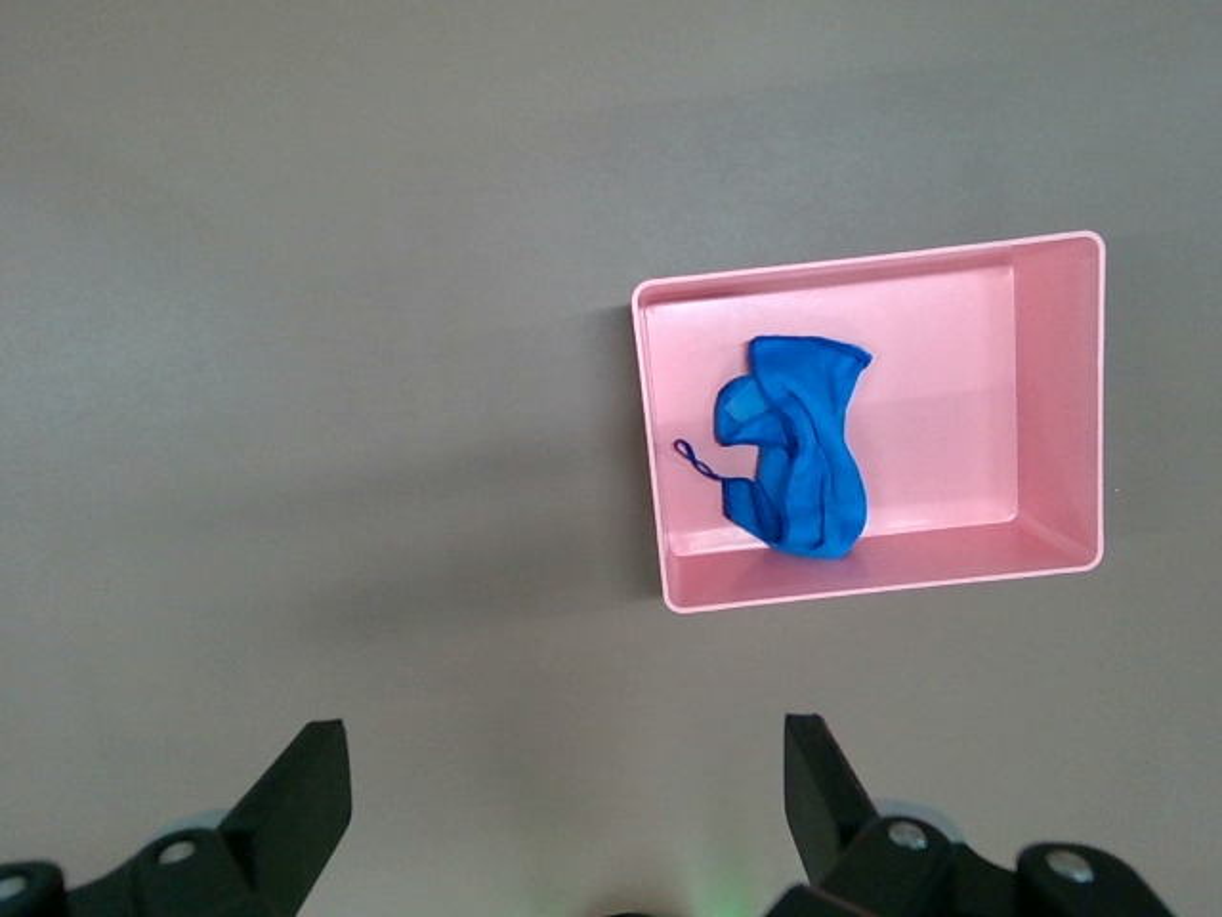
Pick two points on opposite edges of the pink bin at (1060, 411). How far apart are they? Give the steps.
Real size: about 33.6 cm
Opposite edges: (648, 448), (1102, 399)
Size in pixels = sqrt((1102 - 648)^2 + (448 - 399)^2) = 457 px
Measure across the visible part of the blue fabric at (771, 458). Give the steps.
Real size: about 16.7 cm
Opposite edges: (769, 546), (774, 337)
Size in pixels = sqrt((774 - 769)^2 + (546 - 337)^2) = 209 px
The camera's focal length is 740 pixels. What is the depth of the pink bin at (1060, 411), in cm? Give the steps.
Distance = focal length * real size / size in pixels = 740 * 33.6 / 457 = 54.4 cm
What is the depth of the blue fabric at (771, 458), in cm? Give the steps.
Distance = focal length * real size / size in pixels = 740 * 16.7 / 209 = 59.1 cm
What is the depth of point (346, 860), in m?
0.70
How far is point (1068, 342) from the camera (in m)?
0.54
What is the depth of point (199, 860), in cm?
10.3
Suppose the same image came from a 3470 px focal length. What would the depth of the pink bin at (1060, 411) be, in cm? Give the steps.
Distance = focal length * real size / size in pixels = 3470 * 33.6 / 457 = 255.1 cm
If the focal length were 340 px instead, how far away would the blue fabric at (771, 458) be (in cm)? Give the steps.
Distance = focal length * real size / size in pixels = 340 * 16.7 / 209 = 27.2 cm
